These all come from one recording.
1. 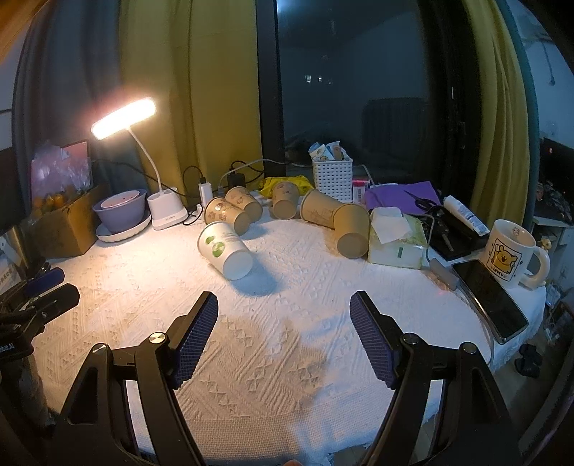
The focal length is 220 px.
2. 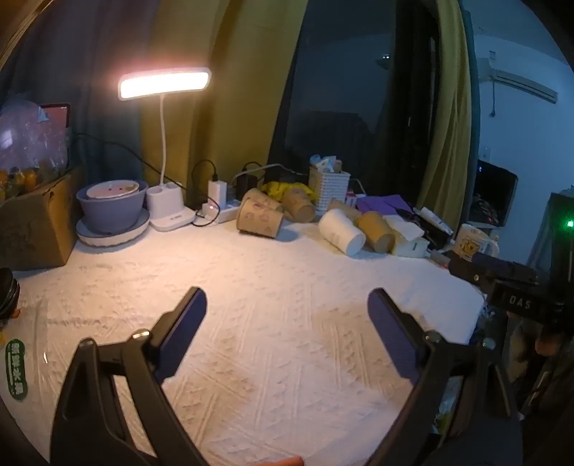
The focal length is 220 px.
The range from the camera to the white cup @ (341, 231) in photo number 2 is 0.431 m.
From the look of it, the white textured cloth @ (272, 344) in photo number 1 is 0.221 m from the camera.
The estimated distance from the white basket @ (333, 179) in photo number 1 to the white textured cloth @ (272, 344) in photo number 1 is 0.432 m.
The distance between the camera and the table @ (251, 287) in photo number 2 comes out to 0.306 m.
